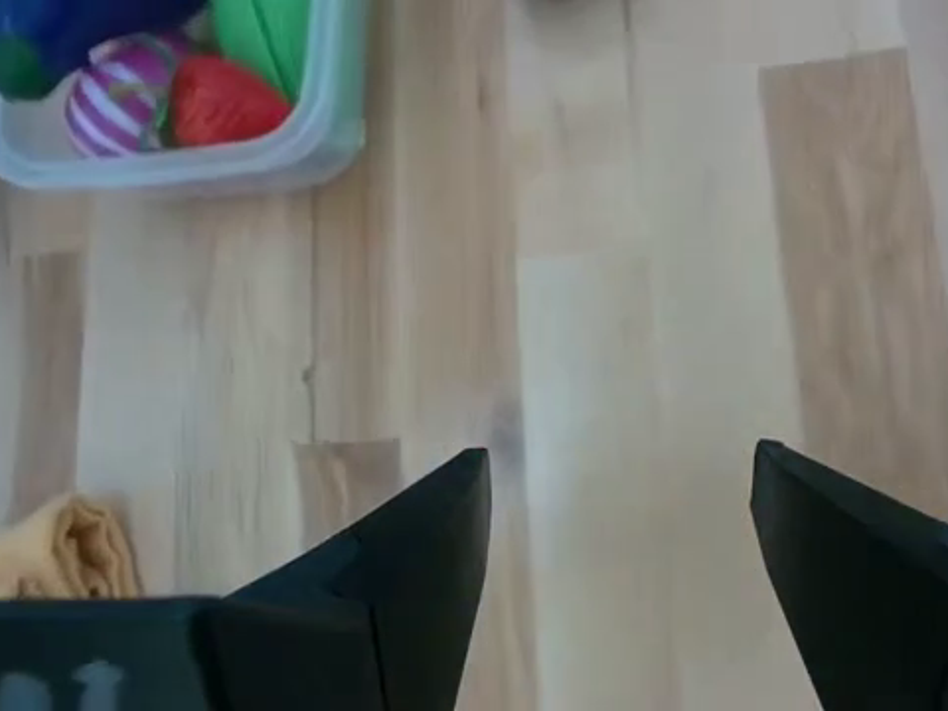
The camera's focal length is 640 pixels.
the purple eggplant depth value ... 19 centimeters
the ball at [119, 91] depth value ... 20 centimeters
the purple eggplant lateral side ... left
